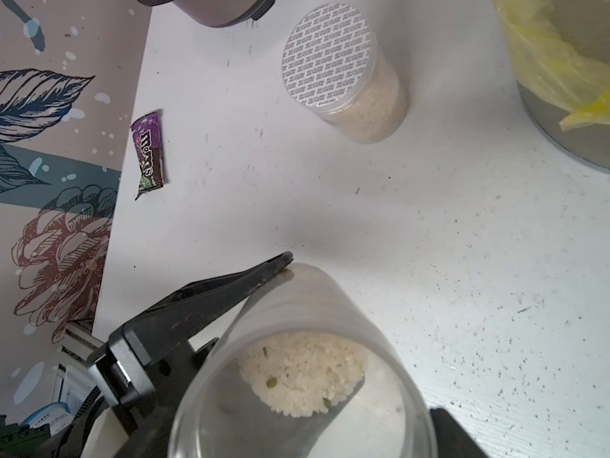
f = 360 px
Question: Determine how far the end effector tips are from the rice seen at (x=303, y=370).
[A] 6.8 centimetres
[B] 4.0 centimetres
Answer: A

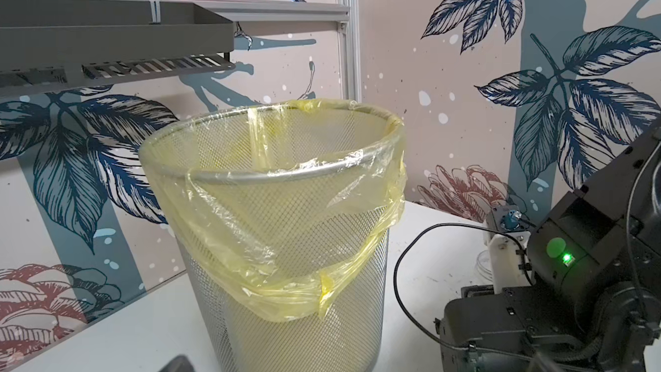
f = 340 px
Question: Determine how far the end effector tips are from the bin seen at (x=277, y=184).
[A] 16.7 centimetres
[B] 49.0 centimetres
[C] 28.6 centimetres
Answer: A

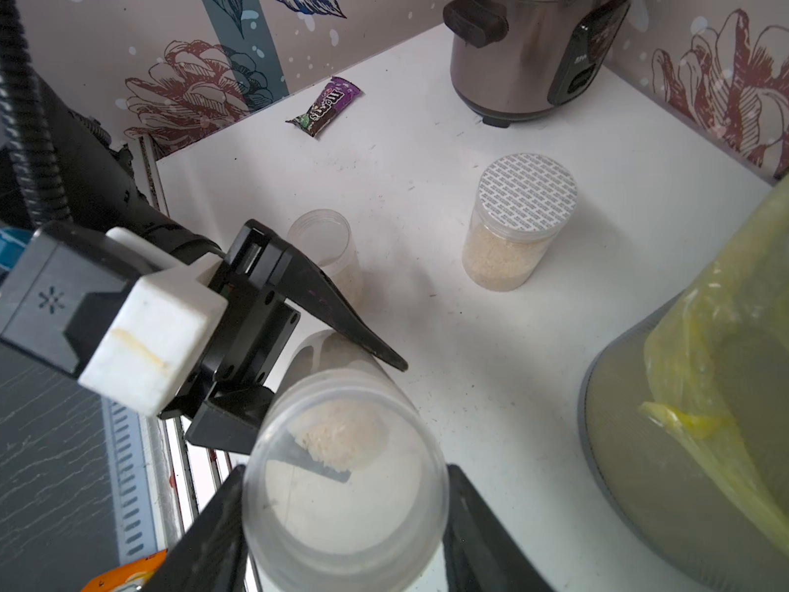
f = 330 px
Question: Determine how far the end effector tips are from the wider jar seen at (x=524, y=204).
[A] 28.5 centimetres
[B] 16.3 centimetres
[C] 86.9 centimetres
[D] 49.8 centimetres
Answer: A

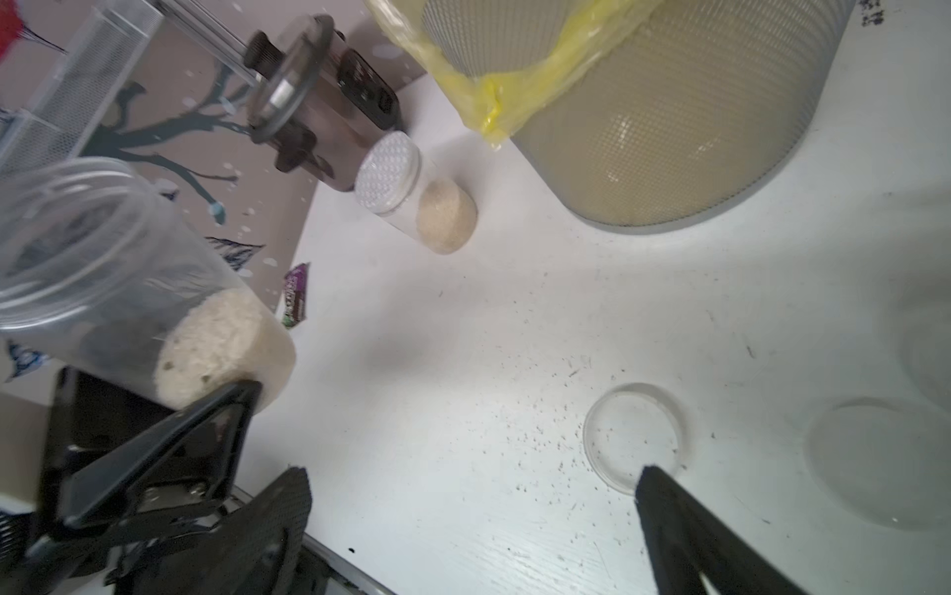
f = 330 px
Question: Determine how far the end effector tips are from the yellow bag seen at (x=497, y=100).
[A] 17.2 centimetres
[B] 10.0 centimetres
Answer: A

